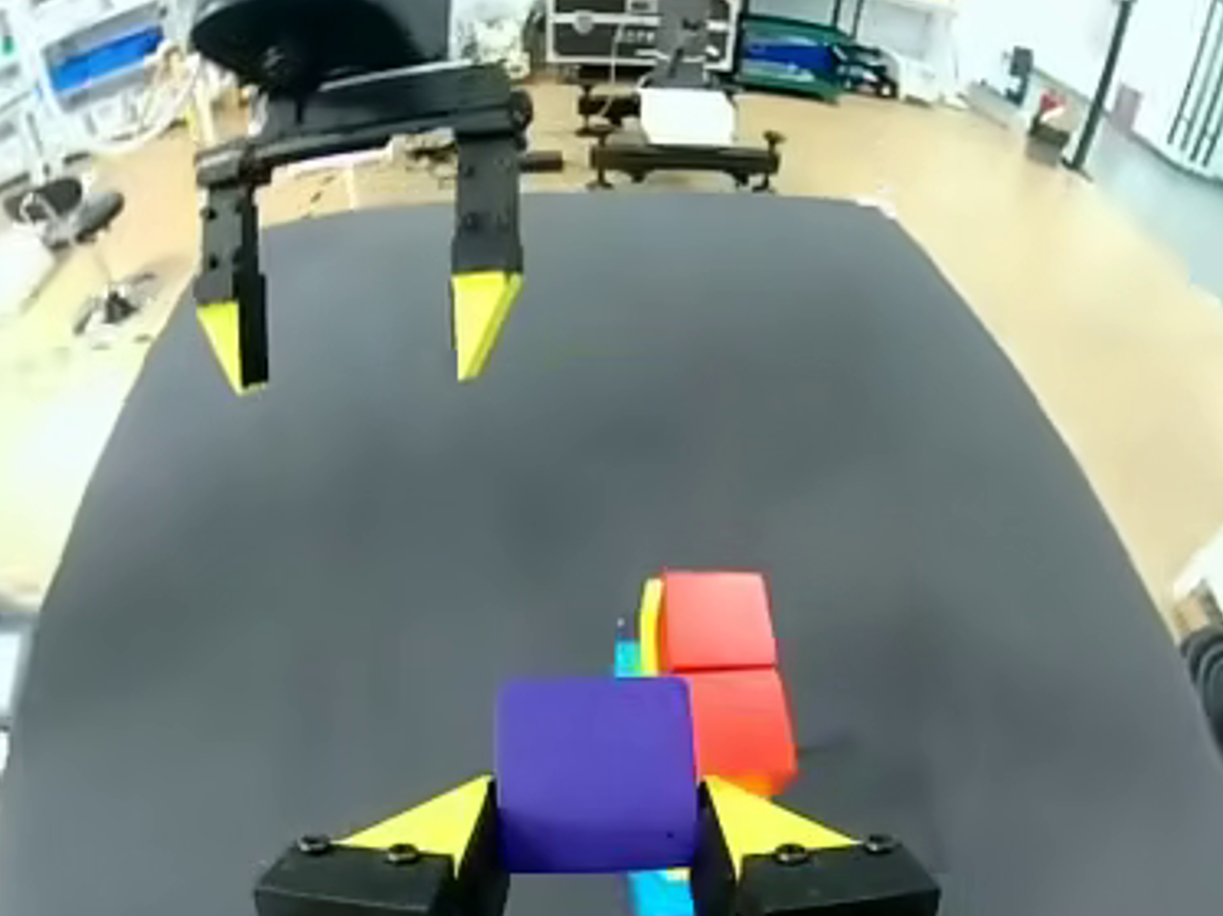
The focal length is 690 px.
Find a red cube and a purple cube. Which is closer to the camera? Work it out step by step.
Red cube: pixel (714, 610), depth ≈ 19.3 cm
Purple cube: pixel (590, 754), depth ≈ 9.8 cm
Compare the depths: 9.8 < 19.3
Answer: purple cube
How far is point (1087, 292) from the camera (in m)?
2.140
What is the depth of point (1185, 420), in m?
1.713
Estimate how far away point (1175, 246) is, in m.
2.582
